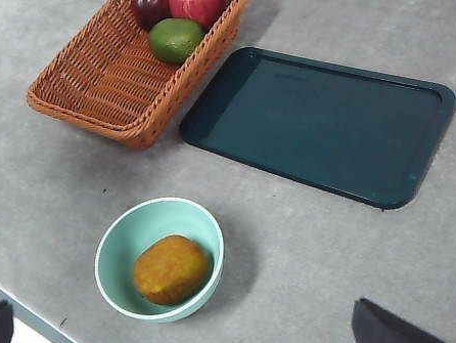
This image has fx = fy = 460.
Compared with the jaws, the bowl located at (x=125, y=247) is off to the left.
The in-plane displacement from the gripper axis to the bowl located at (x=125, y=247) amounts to 0.057 meters to the left and 0.132 meters down.
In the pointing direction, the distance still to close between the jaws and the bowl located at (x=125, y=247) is 0.303 meters.
